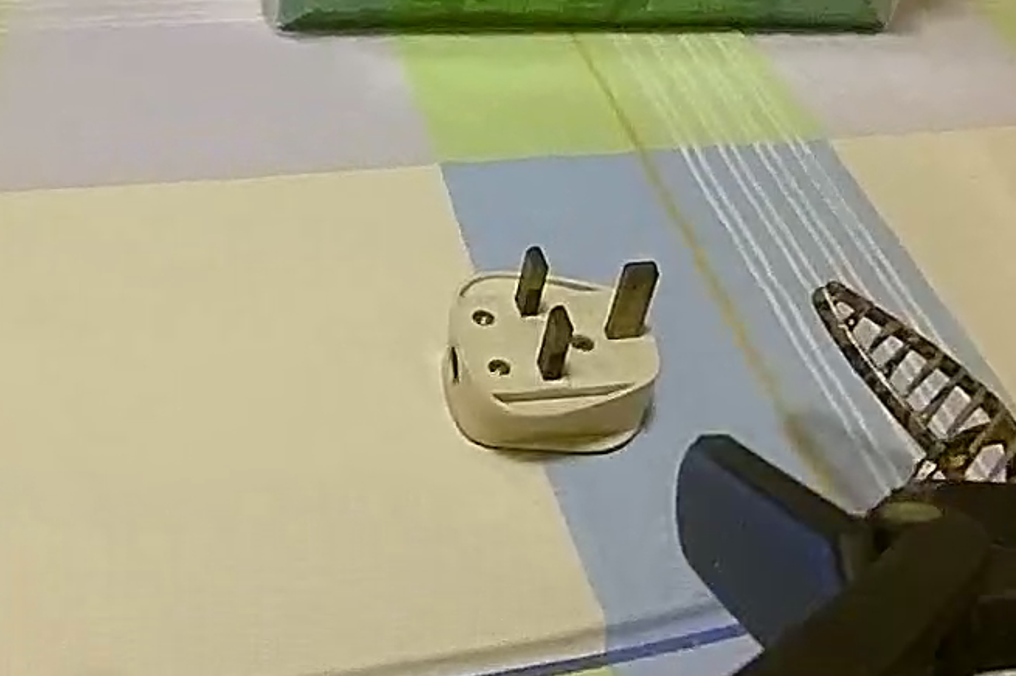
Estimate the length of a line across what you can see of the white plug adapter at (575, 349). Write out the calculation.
Physical size ≈ 5.2 cm
Opposite edges: (449, 345), (658, 353)
Apparent size = sqrt((658 - 449)^2 + (353 - 345)^2) = 209 px
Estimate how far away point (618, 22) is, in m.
0.434
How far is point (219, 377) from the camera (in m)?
0.283
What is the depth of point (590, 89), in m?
0.405
